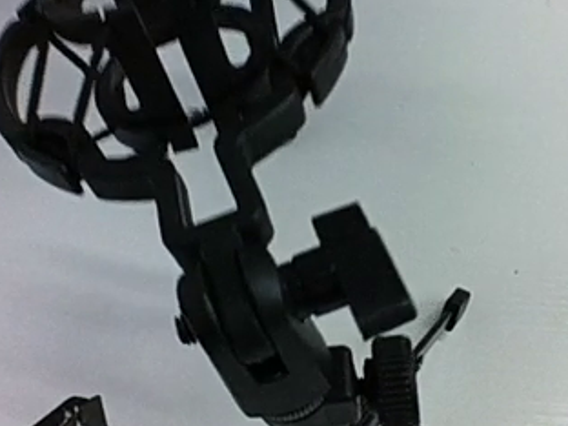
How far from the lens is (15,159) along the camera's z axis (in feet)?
1.368

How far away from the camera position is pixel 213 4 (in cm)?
13.0

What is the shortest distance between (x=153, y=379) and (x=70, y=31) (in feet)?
0.710

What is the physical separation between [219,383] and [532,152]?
214mm

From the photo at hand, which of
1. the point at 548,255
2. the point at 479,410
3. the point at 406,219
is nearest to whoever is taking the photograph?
the point at 479,410

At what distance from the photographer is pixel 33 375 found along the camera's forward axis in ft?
1.047

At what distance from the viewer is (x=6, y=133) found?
13.4 centimetres

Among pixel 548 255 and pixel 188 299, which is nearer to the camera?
pixel 188 299

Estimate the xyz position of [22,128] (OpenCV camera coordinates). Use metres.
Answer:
(-0.060, -0.018, 0.134)

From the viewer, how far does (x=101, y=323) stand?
33.0 cm

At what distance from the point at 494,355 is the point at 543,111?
16.0 cm

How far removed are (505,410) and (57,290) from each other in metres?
0.250

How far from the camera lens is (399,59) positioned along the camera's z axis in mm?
400

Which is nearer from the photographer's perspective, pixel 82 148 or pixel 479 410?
pixel 82 148

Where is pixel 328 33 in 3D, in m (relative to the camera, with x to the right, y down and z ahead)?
(0.010, -0.039, 0.133)

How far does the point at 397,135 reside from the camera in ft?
1.193

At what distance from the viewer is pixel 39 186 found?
39.7 cm

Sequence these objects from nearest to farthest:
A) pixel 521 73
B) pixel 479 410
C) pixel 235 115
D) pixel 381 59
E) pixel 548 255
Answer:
1. pixel 235 115
2. pixel 479 410
3. pixel 548 255
4. pixel 521 73
5. pixel 381 59

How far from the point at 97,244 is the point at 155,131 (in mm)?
234

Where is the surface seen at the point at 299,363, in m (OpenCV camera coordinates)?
(0.002, 0.026, 0.107)

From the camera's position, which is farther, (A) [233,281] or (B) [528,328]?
(B) [528,328]

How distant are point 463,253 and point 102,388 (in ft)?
0.654

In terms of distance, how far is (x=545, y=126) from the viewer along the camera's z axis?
0.345 m
